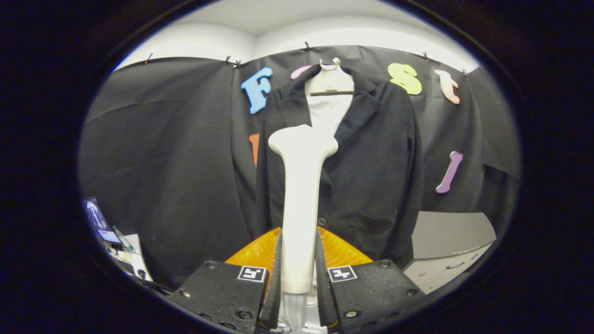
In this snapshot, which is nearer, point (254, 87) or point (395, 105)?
point (395, 105)

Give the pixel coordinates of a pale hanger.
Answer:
(330, 81)

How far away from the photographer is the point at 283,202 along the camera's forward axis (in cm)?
39.4

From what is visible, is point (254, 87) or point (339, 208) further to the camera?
point (254, 87)

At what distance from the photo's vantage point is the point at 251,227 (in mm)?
1126

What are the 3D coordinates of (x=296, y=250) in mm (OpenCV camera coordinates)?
(-4, 76, 103)

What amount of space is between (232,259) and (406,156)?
357 mm

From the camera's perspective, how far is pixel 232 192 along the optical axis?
0.98 m

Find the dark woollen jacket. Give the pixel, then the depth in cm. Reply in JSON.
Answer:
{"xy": [371, 153], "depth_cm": 28.8}

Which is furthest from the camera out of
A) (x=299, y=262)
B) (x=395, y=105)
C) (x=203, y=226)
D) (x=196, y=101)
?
(x=203, y=226)

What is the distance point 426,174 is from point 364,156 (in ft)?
2.02

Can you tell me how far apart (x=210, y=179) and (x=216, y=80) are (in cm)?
75.8

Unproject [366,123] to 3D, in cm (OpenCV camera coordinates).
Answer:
(13.9, -11.0, 28.2)

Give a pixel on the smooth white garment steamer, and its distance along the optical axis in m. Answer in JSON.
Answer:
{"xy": [300, 195], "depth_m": 0.133}

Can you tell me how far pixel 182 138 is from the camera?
0.62 meters

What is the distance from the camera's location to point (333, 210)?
0.33 m

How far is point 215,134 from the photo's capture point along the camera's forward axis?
808mm

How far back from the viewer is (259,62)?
0.75 m

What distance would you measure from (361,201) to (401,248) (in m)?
0.24

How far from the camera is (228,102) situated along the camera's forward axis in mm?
831
